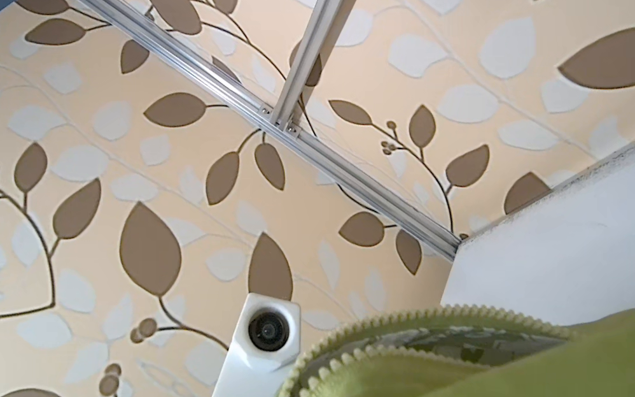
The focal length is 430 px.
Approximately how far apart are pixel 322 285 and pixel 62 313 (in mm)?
423

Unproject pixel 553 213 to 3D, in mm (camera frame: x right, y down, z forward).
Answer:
(326, 22, 612)

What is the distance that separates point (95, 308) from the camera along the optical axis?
62.4cm

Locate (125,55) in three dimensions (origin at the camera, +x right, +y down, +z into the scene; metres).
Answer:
(-0.374, -0.258, 0.827)

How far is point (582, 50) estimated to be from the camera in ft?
1.74

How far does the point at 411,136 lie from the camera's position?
74.2cm

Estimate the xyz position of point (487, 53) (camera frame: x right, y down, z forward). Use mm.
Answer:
(221, -175, 585)

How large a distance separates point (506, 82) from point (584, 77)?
8.7cm

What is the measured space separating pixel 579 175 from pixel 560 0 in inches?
9.42

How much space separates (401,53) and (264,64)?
25.8cm

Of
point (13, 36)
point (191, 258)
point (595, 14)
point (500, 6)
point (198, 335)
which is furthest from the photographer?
point (13, 36)

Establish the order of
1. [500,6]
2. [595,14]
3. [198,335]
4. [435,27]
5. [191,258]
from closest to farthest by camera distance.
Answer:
[595,14]
[500,6]
[435,27]
[198,335]
[191,258]

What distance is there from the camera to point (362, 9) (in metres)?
0.62

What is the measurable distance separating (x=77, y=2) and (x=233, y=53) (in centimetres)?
34.0

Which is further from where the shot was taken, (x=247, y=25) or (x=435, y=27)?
(x=247, y=25)

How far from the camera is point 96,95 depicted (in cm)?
77.0

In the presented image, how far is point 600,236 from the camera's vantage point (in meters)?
0.50

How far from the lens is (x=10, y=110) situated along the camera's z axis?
2.308 feet

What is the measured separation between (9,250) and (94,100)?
0.29 meters

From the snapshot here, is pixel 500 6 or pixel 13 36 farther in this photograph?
pixel 13 36

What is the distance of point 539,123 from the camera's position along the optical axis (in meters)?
0.62

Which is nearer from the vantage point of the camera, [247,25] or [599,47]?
[599,47]

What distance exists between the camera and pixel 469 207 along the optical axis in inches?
31.41
